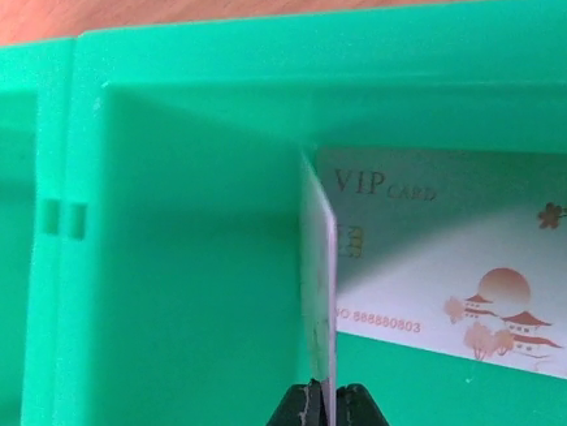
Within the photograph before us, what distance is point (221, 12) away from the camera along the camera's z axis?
182mm

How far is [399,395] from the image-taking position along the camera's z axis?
141mm

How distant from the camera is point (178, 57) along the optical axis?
3.29 inches

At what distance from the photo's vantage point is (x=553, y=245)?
0.118m

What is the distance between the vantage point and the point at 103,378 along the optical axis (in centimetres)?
9.7

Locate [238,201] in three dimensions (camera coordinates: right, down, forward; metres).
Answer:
(-0.011, -0.003, 0.124)

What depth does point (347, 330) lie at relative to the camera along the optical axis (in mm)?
147

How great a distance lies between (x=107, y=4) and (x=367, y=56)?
180 millimetres

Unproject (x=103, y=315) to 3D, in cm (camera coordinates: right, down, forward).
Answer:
(-3.3, 1.9, 9.6)

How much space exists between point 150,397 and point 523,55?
93 mm

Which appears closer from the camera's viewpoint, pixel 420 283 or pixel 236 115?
pixel 236 115

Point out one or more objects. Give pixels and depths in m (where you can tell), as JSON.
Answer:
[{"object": "green tray", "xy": [199, 130], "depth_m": 0.111}, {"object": "held card", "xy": [317, 259]}, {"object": "VIP card", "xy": [497, 274], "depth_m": 0.125}]

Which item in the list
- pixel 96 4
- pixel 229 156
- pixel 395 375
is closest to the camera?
pixel 229 156

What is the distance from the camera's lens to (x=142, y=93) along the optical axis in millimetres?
94

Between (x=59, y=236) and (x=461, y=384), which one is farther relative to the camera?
(x=461, y=384)

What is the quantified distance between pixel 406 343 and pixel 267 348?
0.126 ft

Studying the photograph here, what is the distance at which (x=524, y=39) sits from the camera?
0.185 feet

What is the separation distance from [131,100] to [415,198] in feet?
0.251
